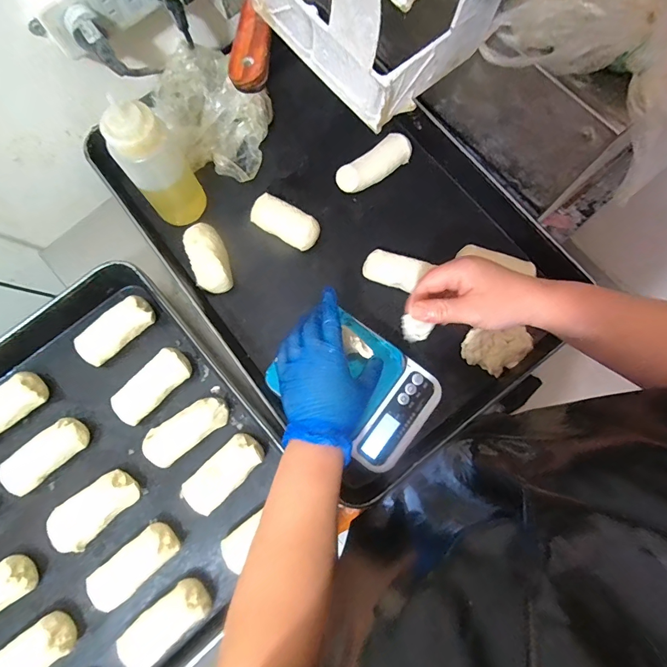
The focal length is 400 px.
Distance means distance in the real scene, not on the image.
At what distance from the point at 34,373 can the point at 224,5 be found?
1.488ft

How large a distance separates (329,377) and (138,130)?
1.045ft

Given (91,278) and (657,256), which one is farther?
(657,256)

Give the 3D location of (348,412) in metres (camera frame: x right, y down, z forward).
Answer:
(0.014, 0.075, 0.374)

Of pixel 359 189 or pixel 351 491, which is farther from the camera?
pixel 359 189

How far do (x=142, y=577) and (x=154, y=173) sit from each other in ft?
1.426

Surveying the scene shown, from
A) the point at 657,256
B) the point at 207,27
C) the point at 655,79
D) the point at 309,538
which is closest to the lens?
the point at 309,538

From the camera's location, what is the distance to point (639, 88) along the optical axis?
0.353 m

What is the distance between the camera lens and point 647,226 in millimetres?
1074

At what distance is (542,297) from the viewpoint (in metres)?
0.334

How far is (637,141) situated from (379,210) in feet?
0.937

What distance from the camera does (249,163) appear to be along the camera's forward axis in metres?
0.567

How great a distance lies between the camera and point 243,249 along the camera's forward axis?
545 millimetres

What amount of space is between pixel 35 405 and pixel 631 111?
0.685 meters

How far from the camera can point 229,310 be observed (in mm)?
526

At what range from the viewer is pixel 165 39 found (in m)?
0.512

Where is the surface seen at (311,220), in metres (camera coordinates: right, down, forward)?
(-0.028, -0.149, 0.520)

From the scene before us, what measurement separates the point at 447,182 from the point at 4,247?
2.126 ft

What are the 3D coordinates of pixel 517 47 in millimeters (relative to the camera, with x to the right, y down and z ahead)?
(181, -281, 389)

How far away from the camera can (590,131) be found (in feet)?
1.241

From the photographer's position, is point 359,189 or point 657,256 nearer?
point 359,189

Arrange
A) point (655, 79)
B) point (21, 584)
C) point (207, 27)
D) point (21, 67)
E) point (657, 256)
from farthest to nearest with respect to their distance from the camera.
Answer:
1. point (657, 256)
2. point (207, 27)
3. point (21, 67)
4. point (21, 584)
5. point (655, 79)

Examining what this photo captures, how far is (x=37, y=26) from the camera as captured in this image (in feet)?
1.347
